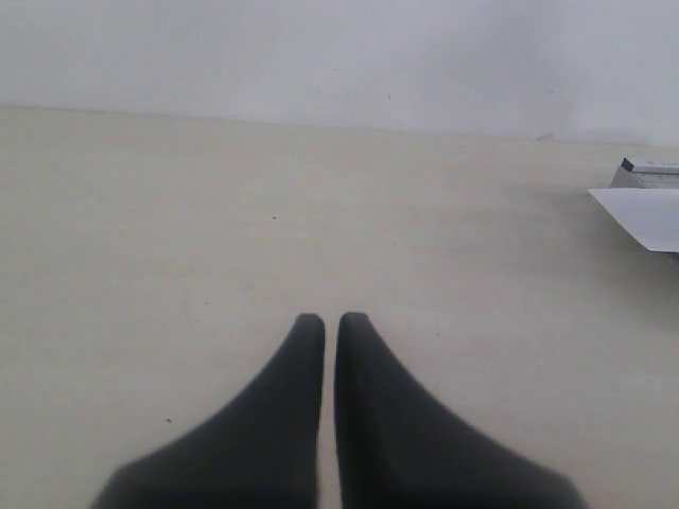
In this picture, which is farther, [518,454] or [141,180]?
[141,180]

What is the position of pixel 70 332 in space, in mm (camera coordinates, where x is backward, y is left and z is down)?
(-353, 179, 68)

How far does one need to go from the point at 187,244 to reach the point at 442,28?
404 millimetres

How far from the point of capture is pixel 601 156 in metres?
0.698

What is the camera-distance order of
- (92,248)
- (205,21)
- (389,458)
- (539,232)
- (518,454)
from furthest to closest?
(205,21), (539,232), (92,248), (518,454), (389,458)

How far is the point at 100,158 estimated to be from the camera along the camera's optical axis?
1.845 feet

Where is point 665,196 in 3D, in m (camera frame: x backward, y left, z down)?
(-0.523, -0.325, -0.034)

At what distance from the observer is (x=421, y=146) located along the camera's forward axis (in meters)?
0.670

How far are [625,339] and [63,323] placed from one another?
0.404m

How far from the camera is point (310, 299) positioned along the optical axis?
401mm

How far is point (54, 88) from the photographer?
0.652 metres

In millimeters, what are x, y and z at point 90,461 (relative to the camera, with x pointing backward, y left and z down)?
(-279, 130, 122)

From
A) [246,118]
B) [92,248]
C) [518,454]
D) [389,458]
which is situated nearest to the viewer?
[389,458]

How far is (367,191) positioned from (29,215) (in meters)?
0.318

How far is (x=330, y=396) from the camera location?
0.114 metres

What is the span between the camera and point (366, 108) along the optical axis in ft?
2.253

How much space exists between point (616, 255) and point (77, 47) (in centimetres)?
63.1

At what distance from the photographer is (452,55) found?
2.137 ft

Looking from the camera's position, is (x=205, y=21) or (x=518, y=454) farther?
(x=205, y=21)

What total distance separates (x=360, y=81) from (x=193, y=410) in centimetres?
47.6

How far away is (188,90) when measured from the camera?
661mm

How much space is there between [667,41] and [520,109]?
187 mm

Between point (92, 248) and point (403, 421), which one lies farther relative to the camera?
point (92, 248)
